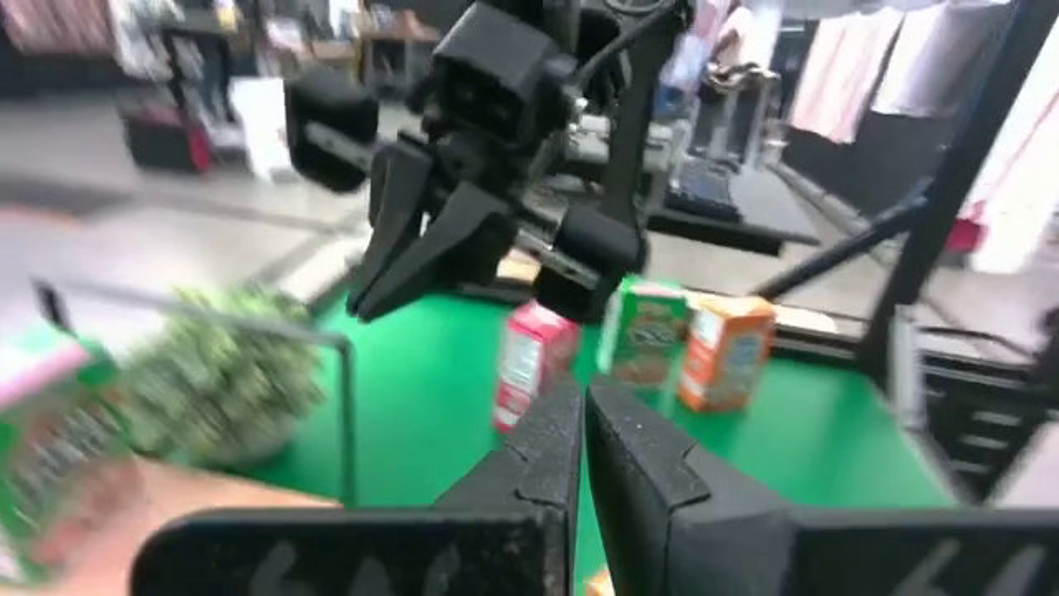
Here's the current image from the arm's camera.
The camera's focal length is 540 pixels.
After a vertical flip (top swapped with bottom), which half of the image would the orange box located at [733, 322] be in, left or right?
Options: right | left

right

Which half of the picture (left or right) would you mask so that the orange box located at [733, 322] stays visible?
Options: left | right

left

